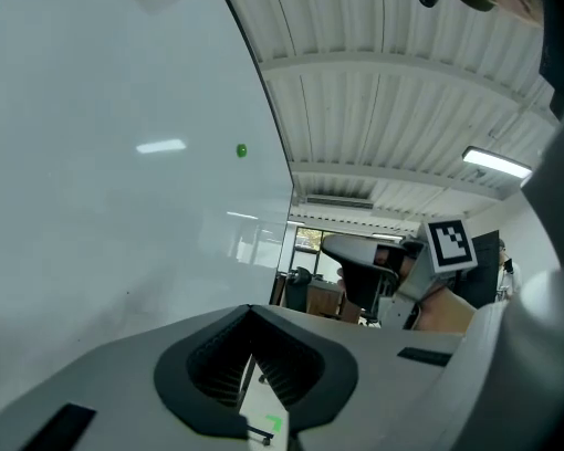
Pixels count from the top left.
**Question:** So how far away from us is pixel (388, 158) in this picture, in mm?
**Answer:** about 2332 mm

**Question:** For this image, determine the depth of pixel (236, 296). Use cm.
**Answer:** about 45.3 cm

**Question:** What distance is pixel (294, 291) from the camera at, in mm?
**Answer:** about 1608 mm

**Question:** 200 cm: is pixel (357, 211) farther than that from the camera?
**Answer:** yes

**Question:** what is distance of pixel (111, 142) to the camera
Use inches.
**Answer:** about 3.9 in

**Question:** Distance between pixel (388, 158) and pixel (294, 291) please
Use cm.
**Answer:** about 237.0 cm

